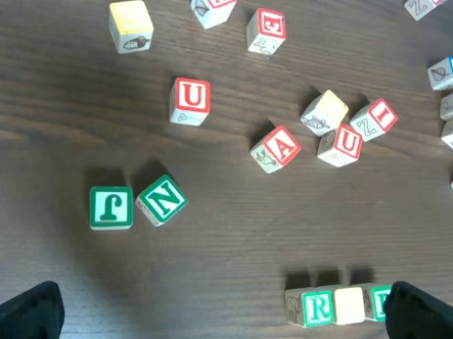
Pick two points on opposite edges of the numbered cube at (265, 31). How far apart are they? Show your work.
Actual size ≈ 4.0 cm
Edges: (246, 31), (285, 31)
Size in pixels = 285 - 246 = 39 px
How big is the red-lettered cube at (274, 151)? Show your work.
Actual size ≈ 4.0 cm
Edges: (260, 164), (293, 136)
Size in pixels = sqrt((293 - 260)^2 + (164 - 136)^2) = 43 px
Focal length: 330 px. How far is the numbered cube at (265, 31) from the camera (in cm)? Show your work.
Depth = focal length * actual size / size in pixels = 330 * 4.0 / 39 = 33.8 cm
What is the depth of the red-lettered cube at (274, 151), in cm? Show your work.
Depth = focal length * actual size / size in pixels = 330 * 4.0 / 43 = 30.7 cm
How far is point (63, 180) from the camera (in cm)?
26.7
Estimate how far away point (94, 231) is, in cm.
26.7
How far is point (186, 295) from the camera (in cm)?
28.0
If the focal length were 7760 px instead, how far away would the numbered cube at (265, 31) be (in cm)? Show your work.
Depth = focal length * actual size / size in pixels = 7760 * 4.0 / 39 = 795.9 cm
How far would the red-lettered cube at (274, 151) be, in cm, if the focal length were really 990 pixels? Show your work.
Depth = focal length * actual size / size in pixels = 990 * 4.0 / 43 = 92.1 cm
